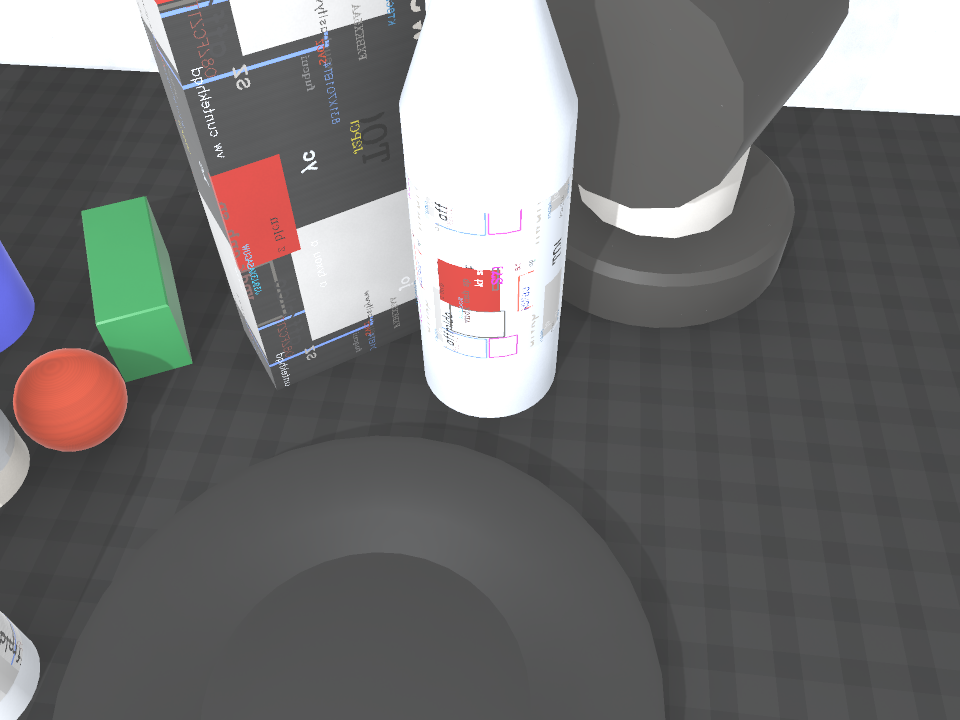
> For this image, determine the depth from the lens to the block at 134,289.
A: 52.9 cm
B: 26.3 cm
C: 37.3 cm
C
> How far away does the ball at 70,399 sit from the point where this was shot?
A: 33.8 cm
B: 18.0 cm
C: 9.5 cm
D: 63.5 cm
A
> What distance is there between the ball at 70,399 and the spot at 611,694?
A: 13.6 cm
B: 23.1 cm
B
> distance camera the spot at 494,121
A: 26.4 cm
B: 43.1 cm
A
